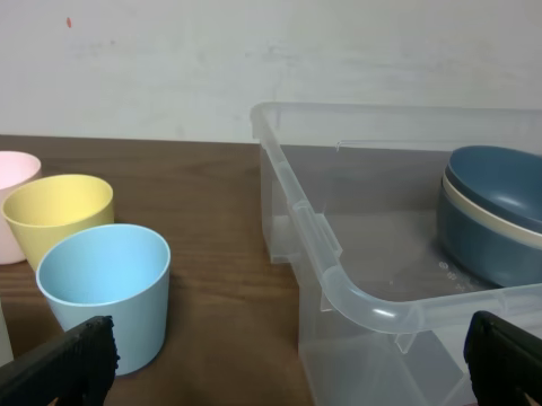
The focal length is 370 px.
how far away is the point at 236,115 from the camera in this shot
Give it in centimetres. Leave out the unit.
58.4
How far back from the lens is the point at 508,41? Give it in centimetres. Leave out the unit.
54.8
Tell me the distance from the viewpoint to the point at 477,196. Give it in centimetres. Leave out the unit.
32.3
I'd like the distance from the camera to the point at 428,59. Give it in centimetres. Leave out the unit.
55.6
